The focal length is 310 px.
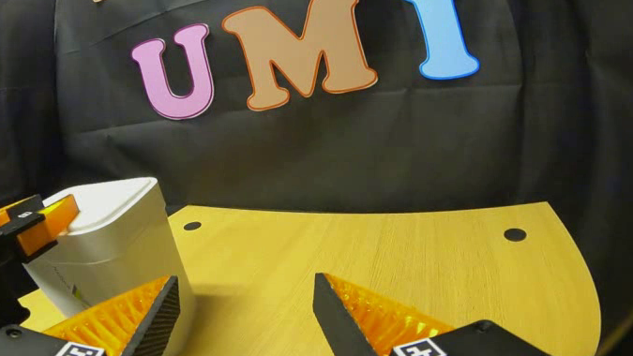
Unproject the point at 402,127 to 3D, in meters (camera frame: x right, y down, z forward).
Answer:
(0.220, -0.138, 0.744)

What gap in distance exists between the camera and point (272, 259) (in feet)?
2.070

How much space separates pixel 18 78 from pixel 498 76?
1547mm

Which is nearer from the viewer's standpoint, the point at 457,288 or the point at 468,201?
the point at 457,288

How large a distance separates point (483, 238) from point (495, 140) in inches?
11.19

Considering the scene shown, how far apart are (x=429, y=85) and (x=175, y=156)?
30.68 inches

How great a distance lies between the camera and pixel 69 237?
0.214 m

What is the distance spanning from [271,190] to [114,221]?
63.6 cm

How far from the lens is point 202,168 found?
2.963 ft

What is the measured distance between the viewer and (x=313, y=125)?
78.7cm

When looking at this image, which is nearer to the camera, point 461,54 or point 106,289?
point 106,289

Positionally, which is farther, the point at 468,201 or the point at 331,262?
the point at 468,201

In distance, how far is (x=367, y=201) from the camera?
32.97 inches

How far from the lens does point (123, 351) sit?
69 mm

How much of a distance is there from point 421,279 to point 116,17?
123.2 centimetres

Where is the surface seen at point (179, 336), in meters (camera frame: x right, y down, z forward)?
(-0.188, 0.276, 0.373)

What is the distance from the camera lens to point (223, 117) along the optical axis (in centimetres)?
82.6

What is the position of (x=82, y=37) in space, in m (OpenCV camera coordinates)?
(-0.851, -0.622, 0.809)

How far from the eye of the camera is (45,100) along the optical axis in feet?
2.748

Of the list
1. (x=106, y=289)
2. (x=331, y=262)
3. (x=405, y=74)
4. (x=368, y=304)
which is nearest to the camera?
(x=368, y=304)

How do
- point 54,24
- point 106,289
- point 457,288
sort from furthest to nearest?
1. point 54,24
2. point 457,288
3. point 106,289

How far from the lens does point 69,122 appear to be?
936 millimetres

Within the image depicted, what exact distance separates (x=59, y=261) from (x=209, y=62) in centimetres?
73.2
